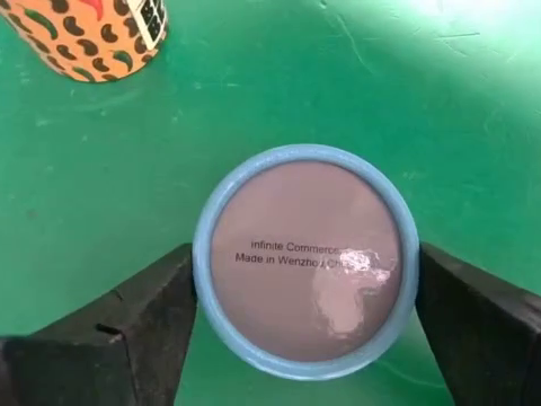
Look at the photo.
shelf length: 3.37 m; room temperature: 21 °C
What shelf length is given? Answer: 3.37 m
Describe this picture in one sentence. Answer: A dark gripper holds a round can with a light blue rim and printed text on its greyish end over a green surface, with part of an orange container patterned with beans at the top left.
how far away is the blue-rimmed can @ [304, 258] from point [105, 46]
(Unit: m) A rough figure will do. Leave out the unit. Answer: 0.12
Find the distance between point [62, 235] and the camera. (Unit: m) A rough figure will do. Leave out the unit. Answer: 0.15
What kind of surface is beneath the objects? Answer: They are over a smooth, shiny green surface with some scuffs.
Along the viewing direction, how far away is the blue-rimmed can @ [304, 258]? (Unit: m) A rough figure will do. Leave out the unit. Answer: 0.10
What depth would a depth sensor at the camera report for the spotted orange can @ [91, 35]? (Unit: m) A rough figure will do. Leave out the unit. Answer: 0.14
